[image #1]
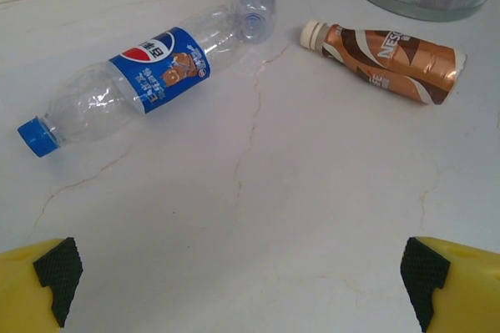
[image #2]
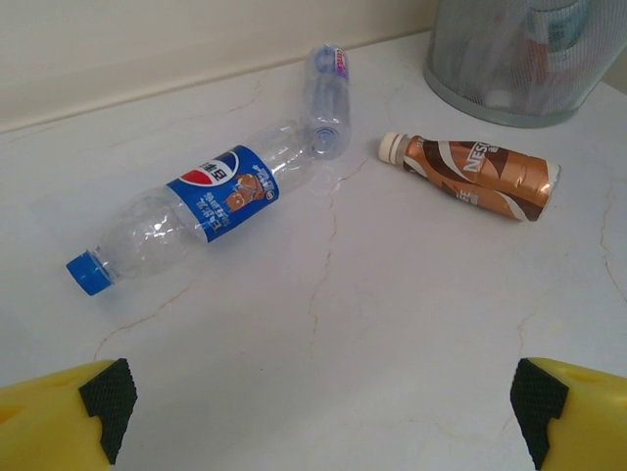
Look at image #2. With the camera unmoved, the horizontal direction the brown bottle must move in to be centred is left.
